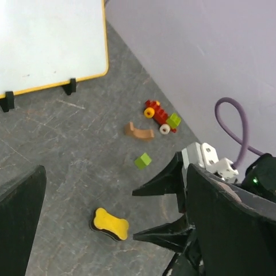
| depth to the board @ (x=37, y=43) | 44.8 cm. |
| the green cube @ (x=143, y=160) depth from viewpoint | 57.4 cm. |
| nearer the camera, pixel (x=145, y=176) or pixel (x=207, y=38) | Pixel (x=145, y=176). |
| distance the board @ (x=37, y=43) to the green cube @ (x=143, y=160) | 32.9 cm. |
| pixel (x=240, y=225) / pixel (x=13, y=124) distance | 43.3 cm. |
